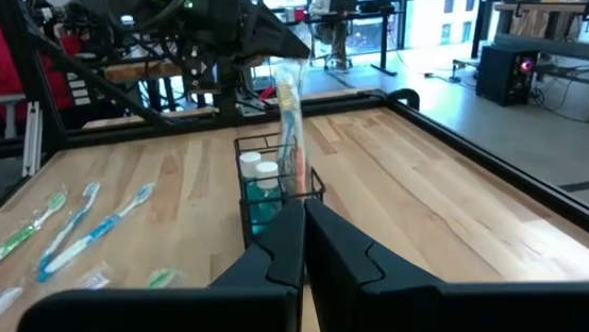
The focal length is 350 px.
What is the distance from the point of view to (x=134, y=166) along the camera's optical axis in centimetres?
60.2

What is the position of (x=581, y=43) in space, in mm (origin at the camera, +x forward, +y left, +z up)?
(2688, -2152, 924)

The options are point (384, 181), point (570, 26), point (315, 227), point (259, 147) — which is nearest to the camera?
point (315, 227)

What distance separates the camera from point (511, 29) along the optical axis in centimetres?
339.5

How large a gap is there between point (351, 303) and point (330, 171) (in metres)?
0.483

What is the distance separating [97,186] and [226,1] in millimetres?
382

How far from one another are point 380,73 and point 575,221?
3.898m

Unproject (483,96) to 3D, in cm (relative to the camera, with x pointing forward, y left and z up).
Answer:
(324.9, -172.7, 64.0)

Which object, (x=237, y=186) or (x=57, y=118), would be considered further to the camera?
(x=57, y=118)

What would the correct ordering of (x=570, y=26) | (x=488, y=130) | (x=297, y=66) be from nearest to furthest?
(x=297, y=66) → (x=488, y=130) → (x=570, y=26)

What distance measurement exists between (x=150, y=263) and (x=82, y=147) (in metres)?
0.451

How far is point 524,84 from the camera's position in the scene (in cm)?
299.9

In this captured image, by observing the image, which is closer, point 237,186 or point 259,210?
point 259,210

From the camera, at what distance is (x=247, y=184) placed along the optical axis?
0.337 m

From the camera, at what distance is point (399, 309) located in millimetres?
48

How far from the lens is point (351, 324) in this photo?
0.220ft

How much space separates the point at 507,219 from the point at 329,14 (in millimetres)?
3718

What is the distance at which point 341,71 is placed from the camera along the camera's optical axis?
13.884 ft

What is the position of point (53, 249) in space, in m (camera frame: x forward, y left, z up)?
(0.402, 0.290, -0.101)

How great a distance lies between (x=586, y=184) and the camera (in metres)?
1.927

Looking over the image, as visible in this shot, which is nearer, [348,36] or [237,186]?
[237,186]

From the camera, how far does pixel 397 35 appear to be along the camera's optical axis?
183.44 inches

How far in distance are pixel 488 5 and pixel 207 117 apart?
4.017 metres
